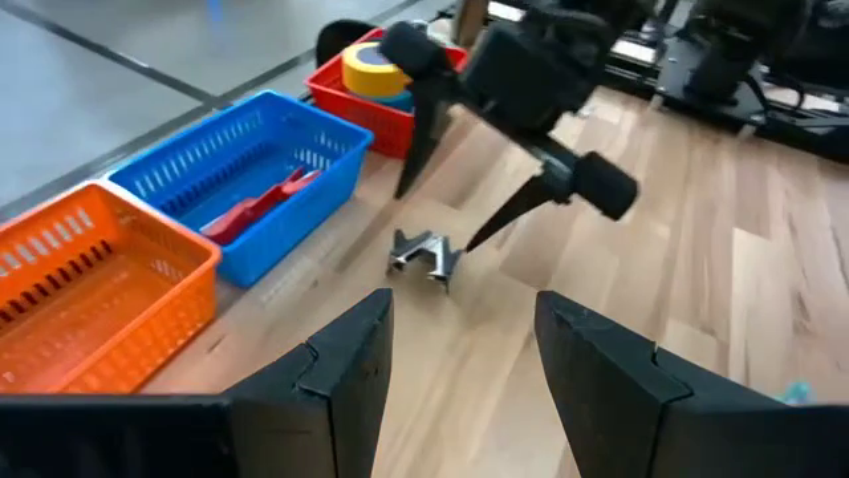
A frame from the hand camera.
<question>If this photo were printed on thin paper and held up to a light, would the red staple remover look to the left or right of the yellow tape roll when seen from the back?
A) right
B) left</question>
<answer>A</answer>
<question>Counting everything to the gripper's right as seen by the camera, is the red staple remover one of the things counted?
A) no
B) yes</question>
<answer>A</answer>
<question>Suppose a grasp at the current spot misses the yellow tape roll. Seen from the camera, which side of the yellow tape roll did the empty grasp land on, left or right?
A) right
B) left</question>
<answer>A</answer>
<question>If this photo were flipped left-to-right, on which side would the blue basket at <219, 163> appear, right or left?
A) left
B) right</question>
<answer>B</answer>
<question>Which vertical edge of the frame is the closest one to the blue basket at <219, 163>, right or left?
A) right
B) left</question>
<answer>B</answer>
<question>Is the horizontal gap from the orange basket at <108, 270> to the left edge bigger than half the image width?
A) yes
B) no</question>
<answer>B</answer>
